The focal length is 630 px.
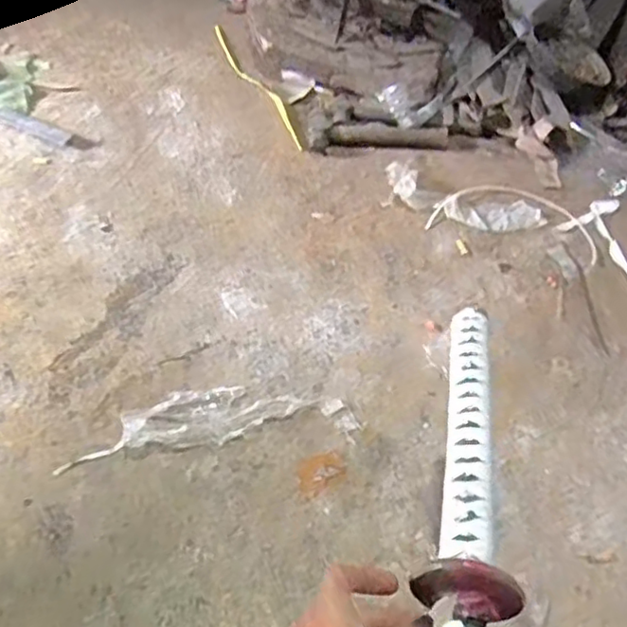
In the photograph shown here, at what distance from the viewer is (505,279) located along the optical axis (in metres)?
1.034

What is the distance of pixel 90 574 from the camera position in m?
0.692

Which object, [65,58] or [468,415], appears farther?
[65,58]

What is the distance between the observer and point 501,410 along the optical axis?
0.877m

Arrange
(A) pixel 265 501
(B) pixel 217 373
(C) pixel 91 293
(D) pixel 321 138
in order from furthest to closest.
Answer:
1. (D) pixel 321 138
2. (C) pixel 91 293
3. (B) pixel 217 373
4. (A) pixel 265 501

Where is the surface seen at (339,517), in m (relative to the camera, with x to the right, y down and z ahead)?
(0.031, 0.245, 0.754)

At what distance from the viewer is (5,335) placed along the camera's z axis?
2.954 ft

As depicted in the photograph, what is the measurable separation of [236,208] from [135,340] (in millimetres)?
320

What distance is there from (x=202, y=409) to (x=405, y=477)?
10.86 inches

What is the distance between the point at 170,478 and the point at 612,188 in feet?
3.202

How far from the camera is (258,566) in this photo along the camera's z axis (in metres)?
0.708

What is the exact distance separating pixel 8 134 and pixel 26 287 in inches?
16.62

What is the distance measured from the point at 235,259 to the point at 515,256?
47.3cm

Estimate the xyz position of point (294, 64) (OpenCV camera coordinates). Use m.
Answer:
(-0.043, -0.545, 1.380)

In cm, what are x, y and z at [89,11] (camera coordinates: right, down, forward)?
(-54.3, -73.1, 152.4)

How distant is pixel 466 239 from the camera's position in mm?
1088

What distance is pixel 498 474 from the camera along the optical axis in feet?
2.609

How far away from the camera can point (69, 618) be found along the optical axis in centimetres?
66.4

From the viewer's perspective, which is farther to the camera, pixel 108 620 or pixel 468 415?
pixel 108 620

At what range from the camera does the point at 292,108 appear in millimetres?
1333

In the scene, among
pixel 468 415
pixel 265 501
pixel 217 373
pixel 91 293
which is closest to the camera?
pixel 468 415

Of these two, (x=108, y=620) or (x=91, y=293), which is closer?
(x=108, y=620)

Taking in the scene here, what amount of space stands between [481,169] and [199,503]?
824 millimetres
